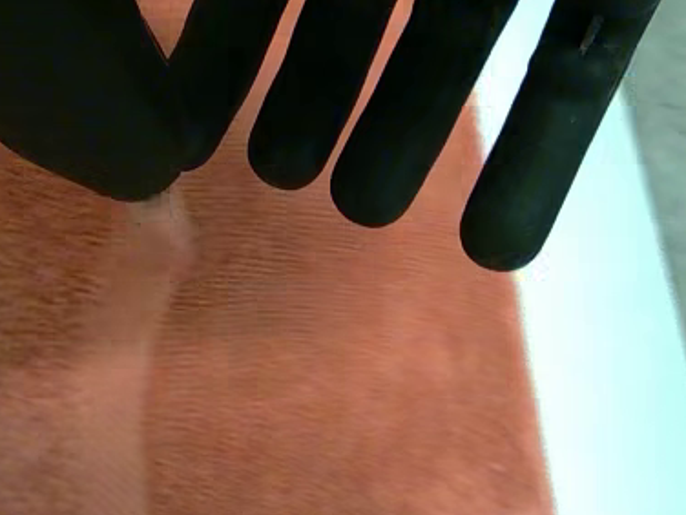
closer to camera: point (677, 424) or point (652, 103)?
Options: point (652, 103) | point (677, 424)
-> point (677, 424)
What is the depth value of point (659, 108)?
Options: 534 mm | 293 mm
-> 534 mm
What distance is point (670, 333) from the camera at?
Options: 1950 mm | 3886 mm | 978 mm | 491 mm
-> 491 mm
does point (657, 282) exceed 230 mm in distance from the camera
Options: Yes | No
-> Yes
Looking at this photo, what's the depth of point (670, 256)?
Options: 778 mm | 362 mm | 531 mm
-> 531 mm
